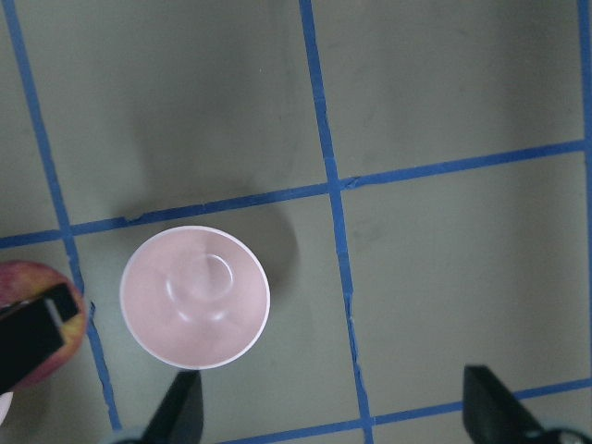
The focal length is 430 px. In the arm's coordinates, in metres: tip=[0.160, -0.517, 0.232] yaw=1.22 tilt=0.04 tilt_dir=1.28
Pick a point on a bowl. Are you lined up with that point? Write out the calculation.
Bowl: pixel (195, 298)
Going straight down, the gripper lands at: (302, 259)
Gap right in the image ≈ -0.102 m
Gap up in the image ≈ -0.034 m
Image right, in the arm's axes = (cos(yaw), sin(yaw)) = (cos(1.22), sin(1.22)) = (0.344, 0.939)
Image up, in the arm's axes = (-sin(yaw), cos(yaw)) = (-0.939, 0.344)
Move = gap right · image right + gap up · image up = -0.102 · (0.344, 0.939) + (-0.034) · (-0.939, 0.344) = (-0.003, -0.107) m
New position = tip + move = (0.160, -0.517) + (-0.003, -0.107) = (0.157, -0.624) m
Length of the move = √((-0.003)² + (-0.107)²) = 0.107 m
Lined up (within 0.02 m)? 0.107 ≥ 0.02, so no
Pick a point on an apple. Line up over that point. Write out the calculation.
Apple: pixel (37, 278)
Going straight down, the gripper lands at: (302, 259)
Gap right in the image ≈ -0.169 m
Gap up in the image ≈ 0.017 m (measured parallel to the ground, though from here the point appears below the landing spot)
Image right, in the arm's axes = (cos(yaw), sin(yaw)) = (cos(1.22), sin(1.22)) = (0.344, 0.939)
Image up, in the arm's axes = (-sin(yaw), cos(yaw)) = (-0.939, 0.344)
Move = gap right · image right + gap up · image up = -0.169 · (0.344, 0.939) + 0.017 · (-0.939, 0.344) = (-0.074, -0.153) m
New position = tip + move = (0.160, -0.517) + (-0.074, -0.153) = (0.086, -0.670) m
Length of the move = √((-0.074)² + (-0.153)²) = 0.170 m
Lined up already (within 0.02 m)? 0.170 ≥ 0.02, so no
